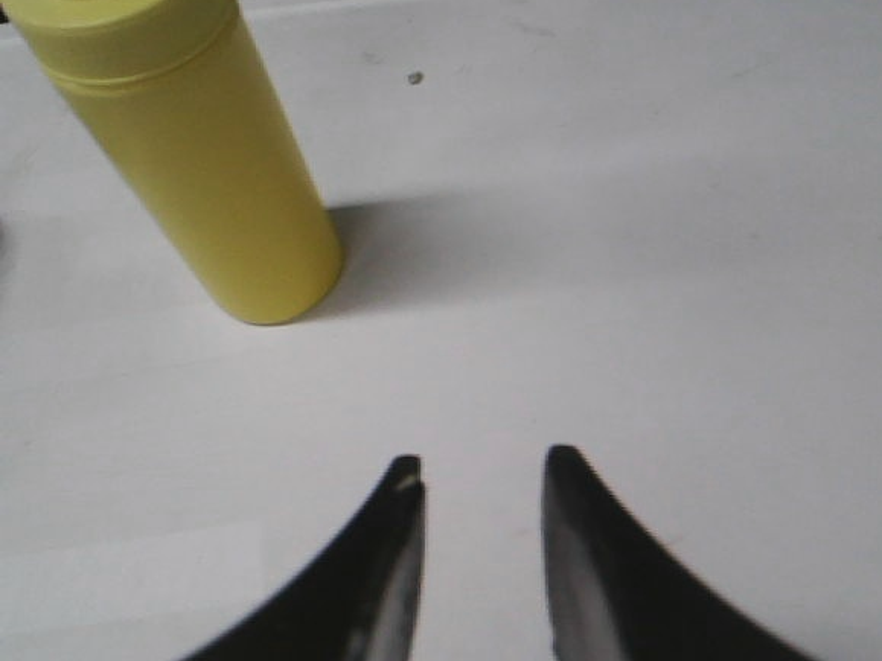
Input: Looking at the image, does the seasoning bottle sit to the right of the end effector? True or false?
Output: false
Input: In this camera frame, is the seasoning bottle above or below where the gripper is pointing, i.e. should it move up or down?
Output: up
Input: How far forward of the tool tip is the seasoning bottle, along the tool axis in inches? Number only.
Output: 5.6
